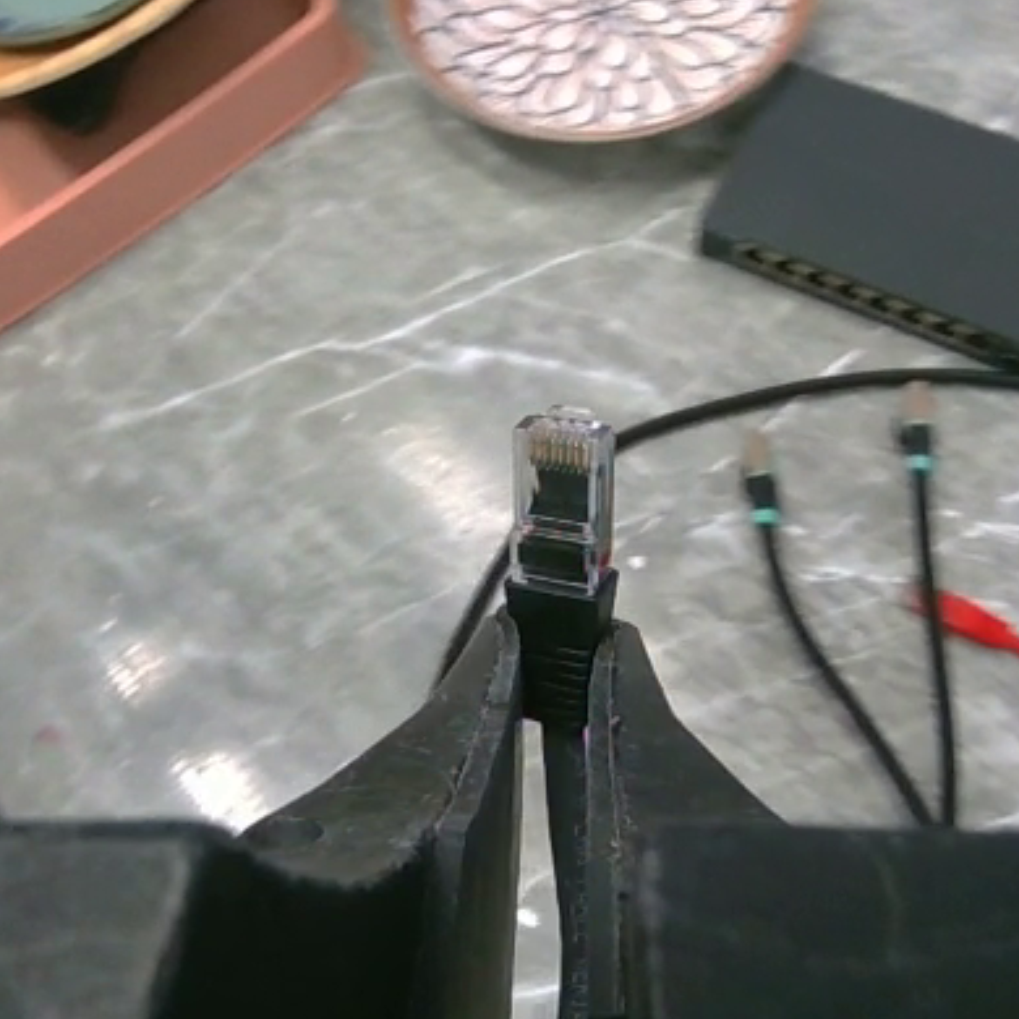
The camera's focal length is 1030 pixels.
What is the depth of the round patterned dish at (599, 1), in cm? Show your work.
True size ≈ 19.6 cm
Edge pixels: (393, 19), (808, 19)
Size in the image = 808 - 393 = 415 px
Distance from the camera = focal length · true size / size in the image = 1030 · 19.6 / 415 = 48.6 cm
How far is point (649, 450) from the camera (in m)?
0.439
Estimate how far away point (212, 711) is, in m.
0.408
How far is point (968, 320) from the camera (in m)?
0.425
